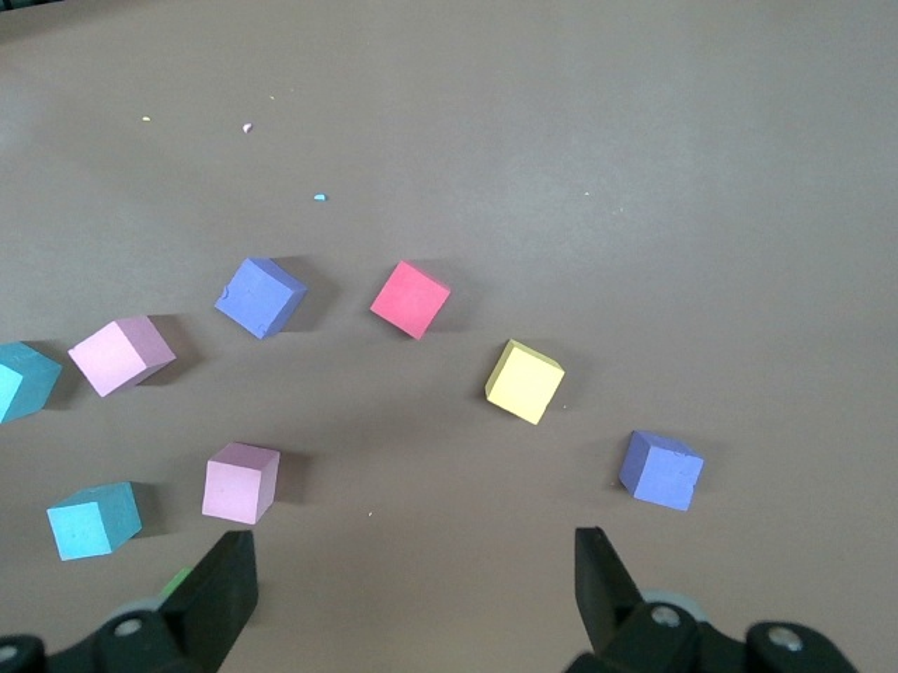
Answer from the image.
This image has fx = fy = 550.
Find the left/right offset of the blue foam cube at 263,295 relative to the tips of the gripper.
177 mm left.

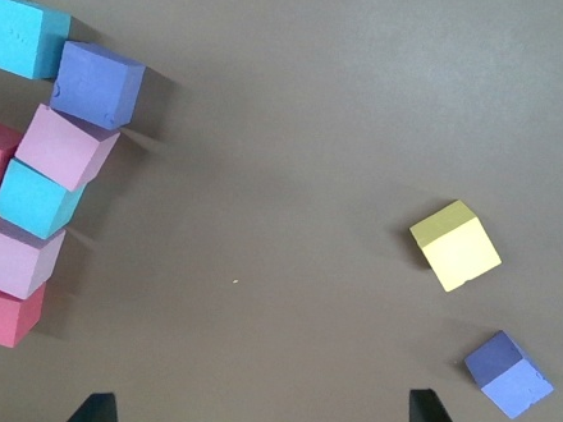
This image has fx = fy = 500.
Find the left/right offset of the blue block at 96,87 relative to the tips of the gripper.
167 mm left.

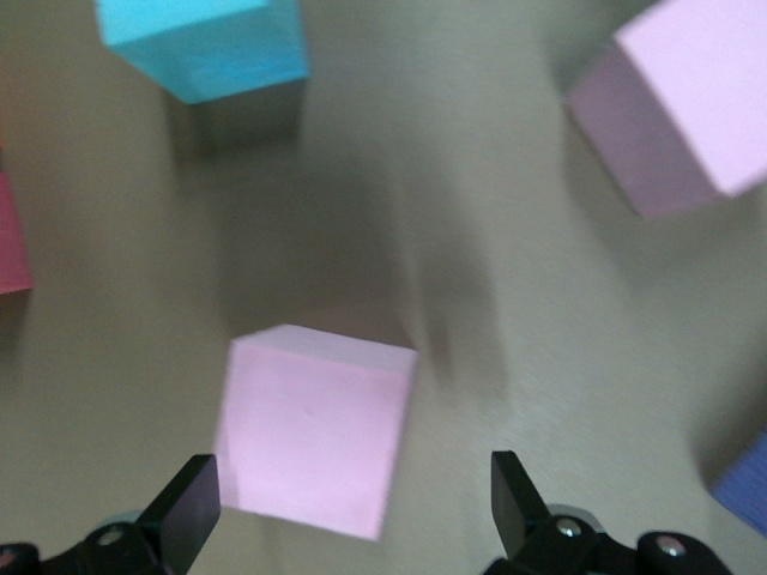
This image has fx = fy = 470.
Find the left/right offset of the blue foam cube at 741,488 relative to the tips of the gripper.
156 mm right.

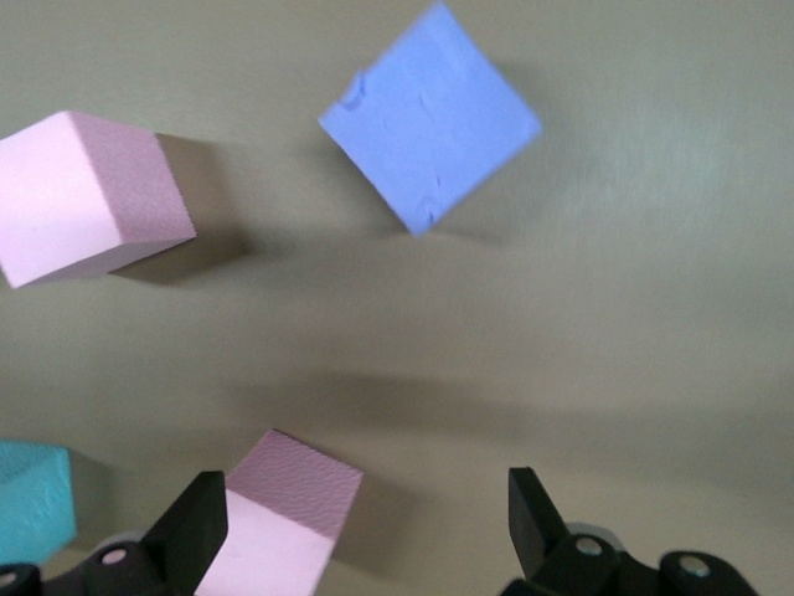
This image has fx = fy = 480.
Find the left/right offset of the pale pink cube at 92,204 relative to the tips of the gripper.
120 mm left.

